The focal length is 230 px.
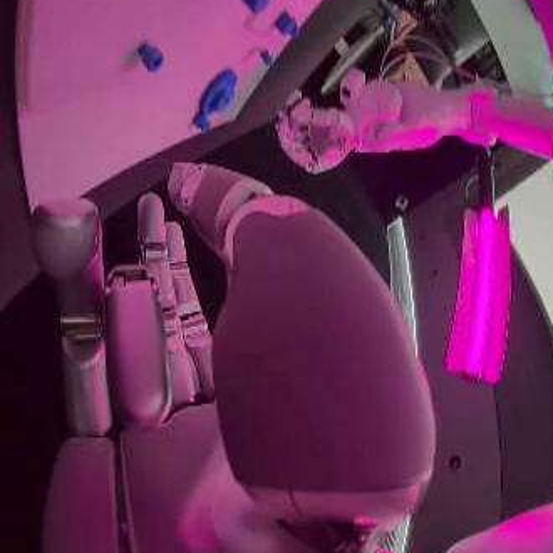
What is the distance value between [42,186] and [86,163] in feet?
0.151

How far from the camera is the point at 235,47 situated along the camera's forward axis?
21.0cm

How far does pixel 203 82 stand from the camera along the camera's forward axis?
0.218 metres

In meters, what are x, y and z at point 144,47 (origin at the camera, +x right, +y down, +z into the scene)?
(-0.081, -0.123, 0.101)

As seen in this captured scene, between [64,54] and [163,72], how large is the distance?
0.101 m

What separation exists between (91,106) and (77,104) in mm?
13

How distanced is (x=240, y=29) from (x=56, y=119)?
200 millimetres

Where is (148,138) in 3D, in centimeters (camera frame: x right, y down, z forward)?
(-14.2, -12.8, 21.0)

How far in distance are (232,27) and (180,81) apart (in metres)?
0.072

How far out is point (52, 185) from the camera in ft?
0.375

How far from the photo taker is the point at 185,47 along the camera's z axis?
145 mm

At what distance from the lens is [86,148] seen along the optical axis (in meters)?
0.128

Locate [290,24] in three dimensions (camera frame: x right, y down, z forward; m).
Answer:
(0.030, -0.249, 0.215)

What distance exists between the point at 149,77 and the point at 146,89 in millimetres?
11

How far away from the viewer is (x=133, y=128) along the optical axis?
17.0 cm

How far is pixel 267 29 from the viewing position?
223 mm

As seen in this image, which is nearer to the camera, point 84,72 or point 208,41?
point 84,72

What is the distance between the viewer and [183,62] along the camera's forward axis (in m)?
0.159

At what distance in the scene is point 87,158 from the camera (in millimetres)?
138
